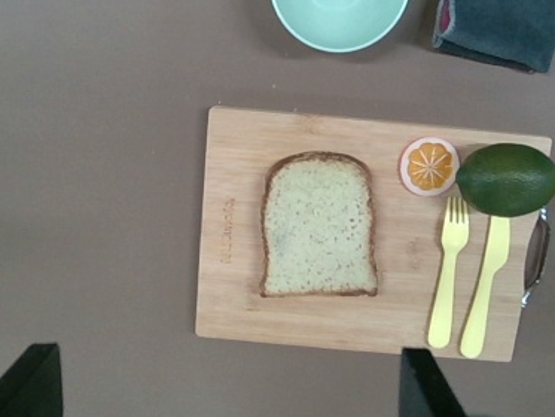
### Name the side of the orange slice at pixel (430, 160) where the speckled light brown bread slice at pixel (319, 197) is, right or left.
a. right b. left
b.

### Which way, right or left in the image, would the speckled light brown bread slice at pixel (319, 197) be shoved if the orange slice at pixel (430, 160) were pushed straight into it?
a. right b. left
b.

